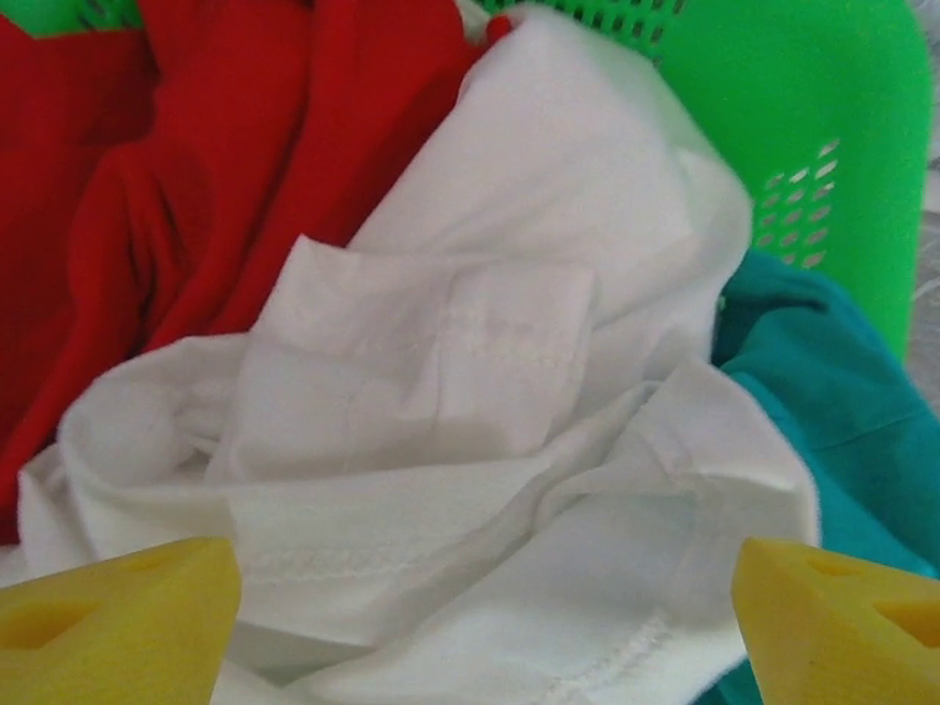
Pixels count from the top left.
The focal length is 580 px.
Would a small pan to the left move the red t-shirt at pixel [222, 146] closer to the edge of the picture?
No

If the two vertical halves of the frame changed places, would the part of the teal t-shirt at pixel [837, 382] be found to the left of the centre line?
Yes

